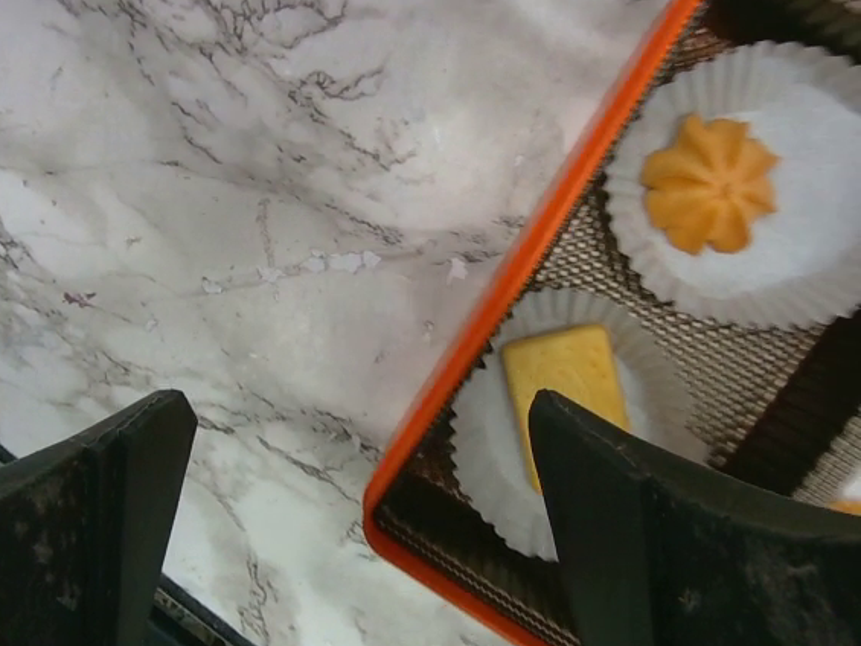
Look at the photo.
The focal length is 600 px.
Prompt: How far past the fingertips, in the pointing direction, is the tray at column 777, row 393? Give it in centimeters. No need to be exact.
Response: 3 centimeters

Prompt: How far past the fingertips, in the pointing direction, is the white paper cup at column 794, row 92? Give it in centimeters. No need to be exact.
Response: 10 centimeters

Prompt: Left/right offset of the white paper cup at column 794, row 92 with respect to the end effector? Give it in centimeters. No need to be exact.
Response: right by 14 centimeters

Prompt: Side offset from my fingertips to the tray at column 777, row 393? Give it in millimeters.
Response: right by 146 millimeters

